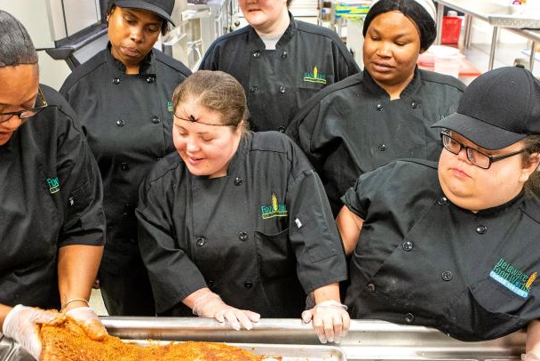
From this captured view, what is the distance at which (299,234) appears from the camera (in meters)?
1.71

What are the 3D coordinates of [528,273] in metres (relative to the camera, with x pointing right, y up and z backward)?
(0.62, -0.22, -1.40)

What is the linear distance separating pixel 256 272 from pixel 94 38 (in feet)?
6.07

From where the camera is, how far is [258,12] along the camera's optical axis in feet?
8.49

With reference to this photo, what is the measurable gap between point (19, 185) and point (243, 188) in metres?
0.68

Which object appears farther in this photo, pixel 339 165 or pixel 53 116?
pixel 339 165

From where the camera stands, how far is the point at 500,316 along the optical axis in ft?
4.58

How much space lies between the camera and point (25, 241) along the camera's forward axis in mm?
1404

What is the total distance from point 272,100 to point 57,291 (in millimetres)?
1394

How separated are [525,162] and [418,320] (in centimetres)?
46

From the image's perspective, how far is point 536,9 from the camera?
331cm

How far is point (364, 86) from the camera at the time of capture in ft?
7.09

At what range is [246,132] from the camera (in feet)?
6.16

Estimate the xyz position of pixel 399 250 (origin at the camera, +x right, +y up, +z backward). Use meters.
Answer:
(0.34, -0.19, -1.54)

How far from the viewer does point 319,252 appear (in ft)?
5.47

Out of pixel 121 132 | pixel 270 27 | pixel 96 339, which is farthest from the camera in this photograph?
pixel 270 27

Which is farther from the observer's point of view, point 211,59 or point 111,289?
point 211,59

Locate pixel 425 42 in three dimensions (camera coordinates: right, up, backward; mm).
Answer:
(548, 486, -2106)

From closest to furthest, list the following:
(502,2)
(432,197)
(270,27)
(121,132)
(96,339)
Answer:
1. (96,339)
2. (432,197)
3. (121,132)
4. (270,27)
5. (502,2)

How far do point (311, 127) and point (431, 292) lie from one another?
0.92 metres

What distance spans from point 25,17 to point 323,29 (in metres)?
1.35

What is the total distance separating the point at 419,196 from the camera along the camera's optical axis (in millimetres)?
1570
